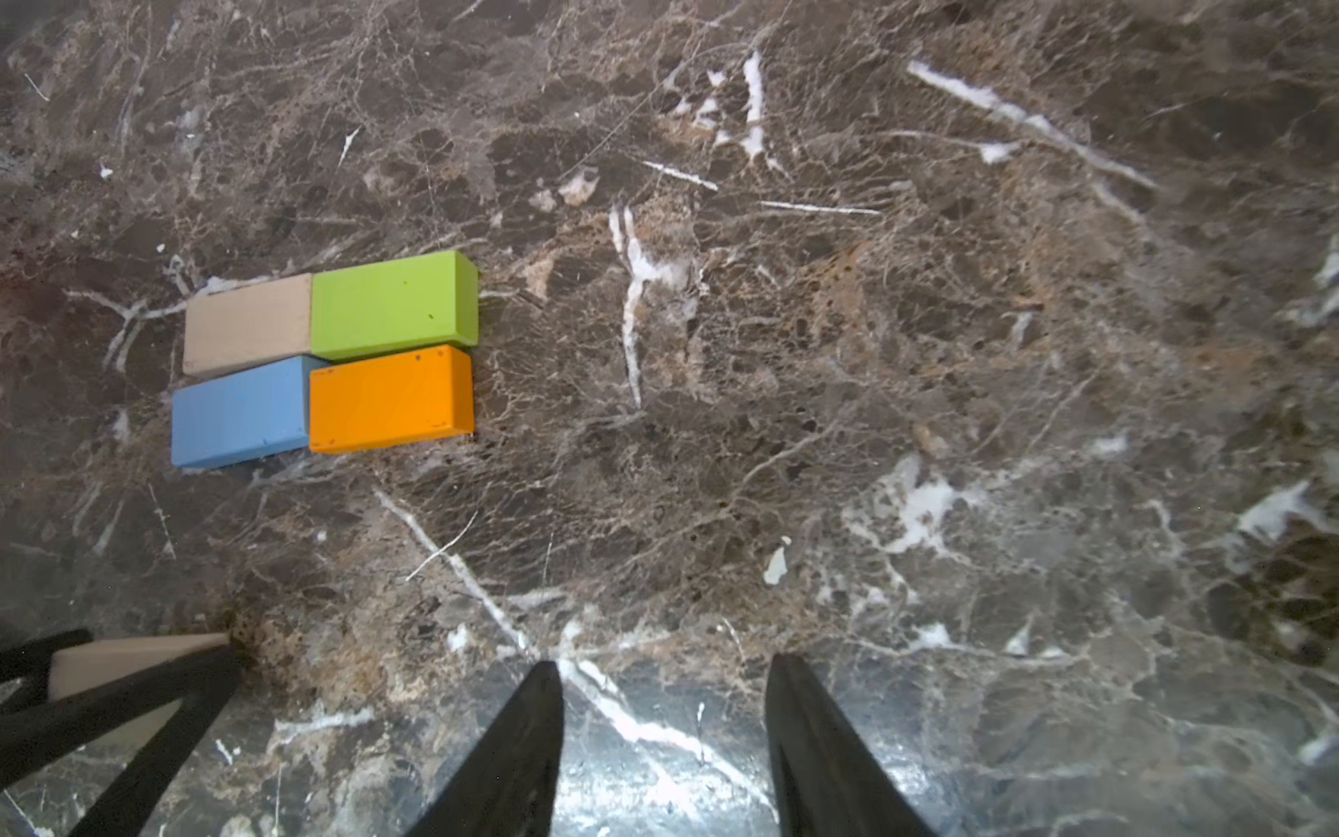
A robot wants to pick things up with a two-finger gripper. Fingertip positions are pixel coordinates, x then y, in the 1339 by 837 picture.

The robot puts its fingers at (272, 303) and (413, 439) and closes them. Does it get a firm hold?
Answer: No

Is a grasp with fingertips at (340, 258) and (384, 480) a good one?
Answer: Yes

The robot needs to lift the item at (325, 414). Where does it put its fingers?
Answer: [[332, 487], [340, 258]]

